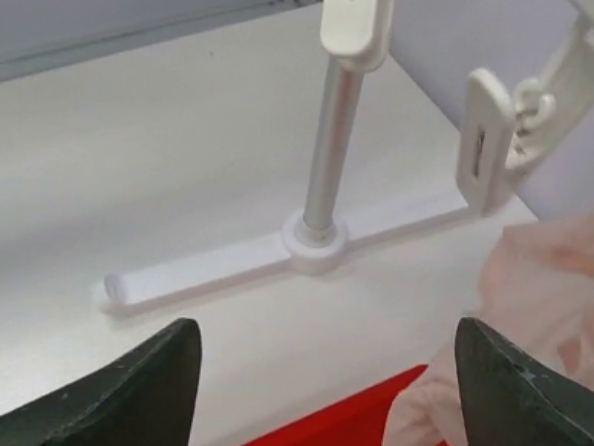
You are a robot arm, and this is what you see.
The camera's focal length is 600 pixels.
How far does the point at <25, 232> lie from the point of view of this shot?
53.4 centimeters
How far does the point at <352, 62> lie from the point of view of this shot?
15.7 centimeters
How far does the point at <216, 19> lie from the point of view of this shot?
76.7 centimeters
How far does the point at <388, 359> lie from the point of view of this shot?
48.3 centimeters
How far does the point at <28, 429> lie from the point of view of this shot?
8.2 centimeters
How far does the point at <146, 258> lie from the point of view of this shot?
52.5 centimeters
